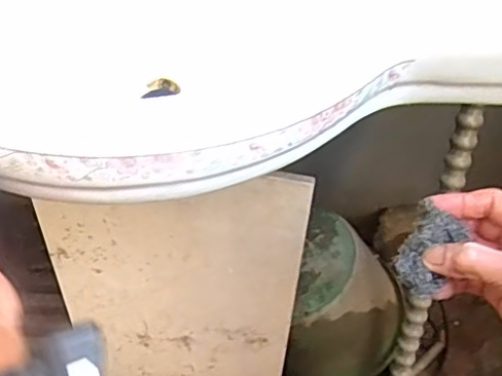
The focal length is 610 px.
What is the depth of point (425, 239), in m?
0.446
